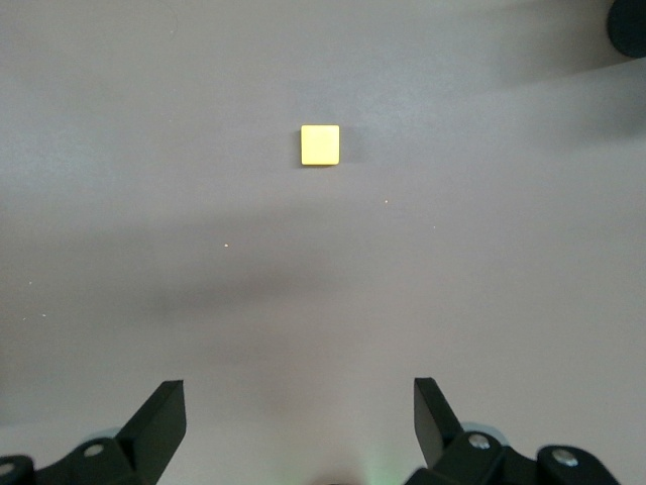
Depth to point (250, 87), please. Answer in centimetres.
53.5

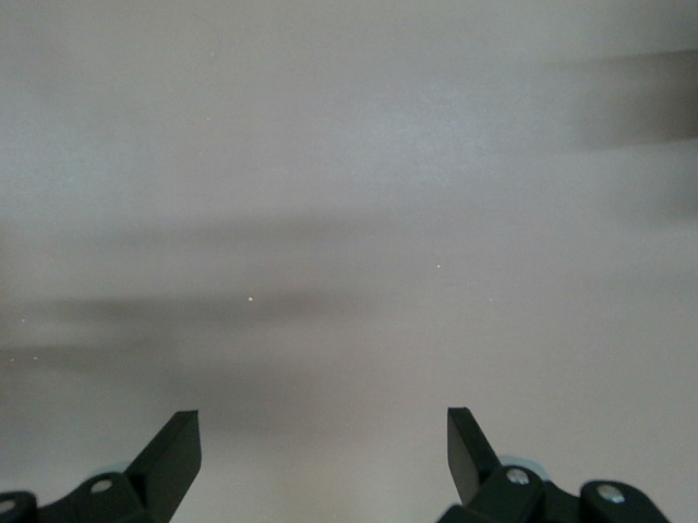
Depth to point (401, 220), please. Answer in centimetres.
52.3

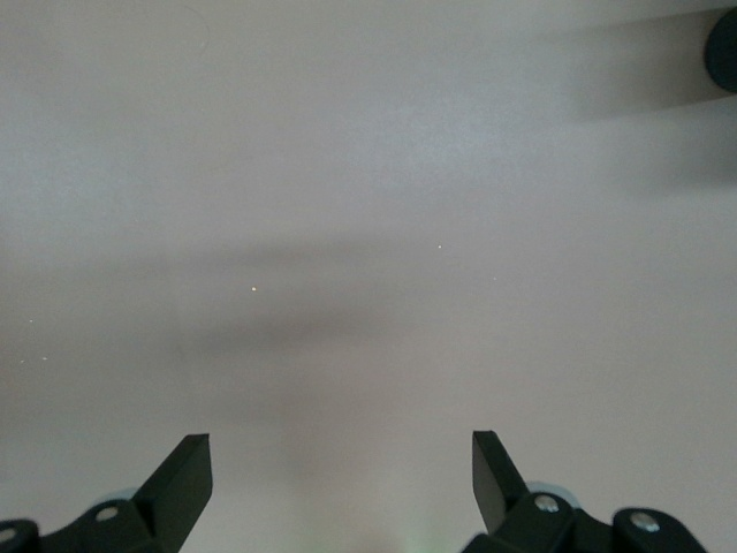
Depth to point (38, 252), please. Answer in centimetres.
57.8

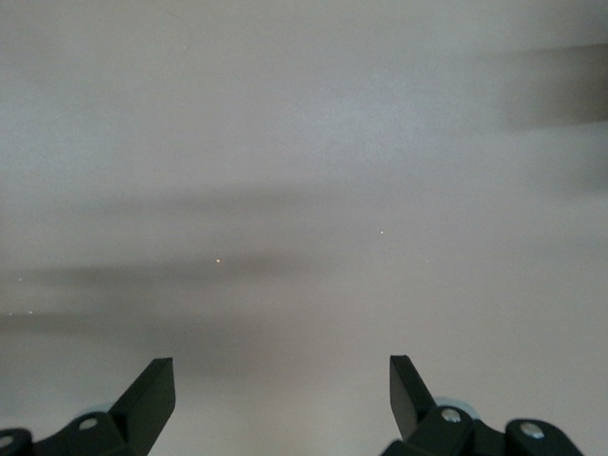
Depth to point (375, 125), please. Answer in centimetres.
50.5

